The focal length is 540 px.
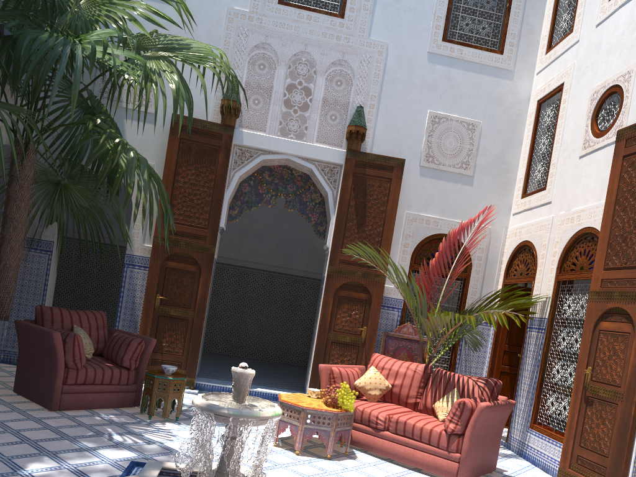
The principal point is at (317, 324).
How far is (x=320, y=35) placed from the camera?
5221 millimetres

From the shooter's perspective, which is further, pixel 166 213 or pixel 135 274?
pixel 135 274

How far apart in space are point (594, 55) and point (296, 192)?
2.84 meters

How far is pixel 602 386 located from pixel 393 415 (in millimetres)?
1382

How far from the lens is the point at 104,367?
3872 mm

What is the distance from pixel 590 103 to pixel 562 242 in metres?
1.13

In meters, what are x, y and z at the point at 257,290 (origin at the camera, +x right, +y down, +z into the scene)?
(-0.89, -0.50, 8.01)

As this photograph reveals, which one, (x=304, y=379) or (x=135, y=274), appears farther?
(x=304, y=379)

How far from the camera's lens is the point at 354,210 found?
17.2 feet

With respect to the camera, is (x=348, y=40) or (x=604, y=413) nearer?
(x=604, y=413)

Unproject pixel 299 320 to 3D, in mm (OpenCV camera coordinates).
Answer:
(-273, -64, 8104)

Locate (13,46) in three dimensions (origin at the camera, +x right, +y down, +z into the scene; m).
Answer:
(-1.67, -1.53, 2.99)

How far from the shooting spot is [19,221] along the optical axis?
3838mm

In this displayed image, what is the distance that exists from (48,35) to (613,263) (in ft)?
12.3

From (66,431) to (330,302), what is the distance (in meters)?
2.73

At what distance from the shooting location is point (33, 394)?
12.3 ft

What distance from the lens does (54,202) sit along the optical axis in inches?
193

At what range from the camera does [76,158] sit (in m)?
4.95

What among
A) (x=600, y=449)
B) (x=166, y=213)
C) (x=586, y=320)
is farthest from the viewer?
(x=166, y=213)

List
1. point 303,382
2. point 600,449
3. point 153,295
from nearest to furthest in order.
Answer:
1. point 600,449
2. point 153,295
3. point 303,382

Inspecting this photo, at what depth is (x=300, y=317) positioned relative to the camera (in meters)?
8.10

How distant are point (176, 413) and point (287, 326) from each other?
4.22m

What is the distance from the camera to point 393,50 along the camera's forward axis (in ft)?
17.4
